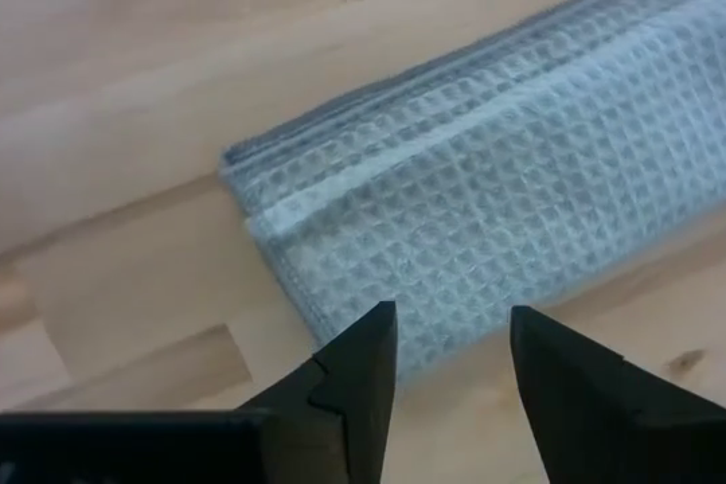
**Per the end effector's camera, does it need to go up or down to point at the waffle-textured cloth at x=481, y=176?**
up

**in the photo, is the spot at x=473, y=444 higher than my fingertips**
no

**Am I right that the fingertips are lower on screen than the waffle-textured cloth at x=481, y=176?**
yes

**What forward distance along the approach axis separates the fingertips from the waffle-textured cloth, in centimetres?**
5.9

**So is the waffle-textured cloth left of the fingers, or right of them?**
right

